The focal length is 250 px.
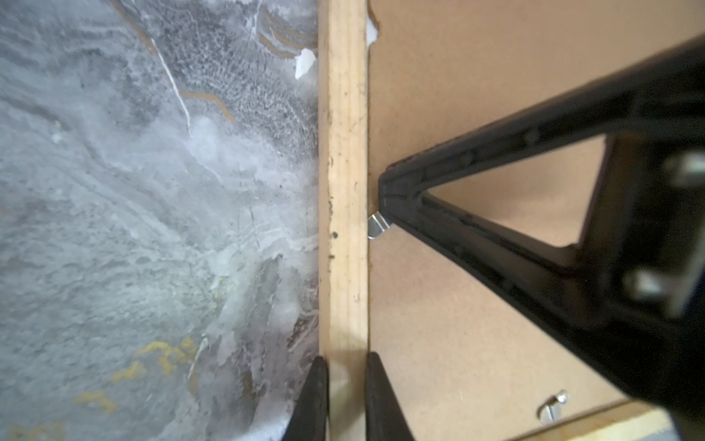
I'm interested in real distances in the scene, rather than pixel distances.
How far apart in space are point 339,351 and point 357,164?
6.3cm

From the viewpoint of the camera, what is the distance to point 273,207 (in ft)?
0.332

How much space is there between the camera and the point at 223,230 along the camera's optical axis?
0.315 feet

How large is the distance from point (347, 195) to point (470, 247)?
43mm

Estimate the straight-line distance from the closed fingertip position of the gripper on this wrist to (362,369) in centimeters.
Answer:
0.8

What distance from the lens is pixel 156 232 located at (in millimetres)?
90

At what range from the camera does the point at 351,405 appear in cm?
9.0

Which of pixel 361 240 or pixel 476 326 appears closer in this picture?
pixel 361 240

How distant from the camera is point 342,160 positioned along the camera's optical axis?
8.9 centimetres

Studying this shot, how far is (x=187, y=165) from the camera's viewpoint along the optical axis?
92 millimetres

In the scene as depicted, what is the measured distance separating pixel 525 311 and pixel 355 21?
0.339ft

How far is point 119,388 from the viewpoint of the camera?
8.7cm

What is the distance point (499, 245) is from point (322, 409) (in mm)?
70

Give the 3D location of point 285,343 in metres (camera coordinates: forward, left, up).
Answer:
(0.103, 0.025, -0.045)

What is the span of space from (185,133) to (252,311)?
68 mm

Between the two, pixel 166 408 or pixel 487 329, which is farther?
pixel 487 329

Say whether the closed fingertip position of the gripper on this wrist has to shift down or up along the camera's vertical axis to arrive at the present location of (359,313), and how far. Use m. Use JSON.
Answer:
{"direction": "up", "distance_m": 0.021}

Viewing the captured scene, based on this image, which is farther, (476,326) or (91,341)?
(476,326)

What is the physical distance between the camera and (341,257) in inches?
3.51

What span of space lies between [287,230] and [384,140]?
0.055 metres

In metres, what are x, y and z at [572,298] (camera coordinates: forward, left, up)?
(0.061, -0.056, -0.016)

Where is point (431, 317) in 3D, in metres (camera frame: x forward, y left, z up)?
(0.118, -0.041, -0.040)

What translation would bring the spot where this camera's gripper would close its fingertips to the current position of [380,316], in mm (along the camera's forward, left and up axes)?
(16, -16, 14)

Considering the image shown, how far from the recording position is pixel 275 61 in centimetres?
10.1

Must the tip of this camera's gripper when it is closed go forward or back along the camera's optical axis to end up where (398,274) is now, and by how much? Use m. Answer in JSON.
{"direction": "forward", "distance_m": 0.018}
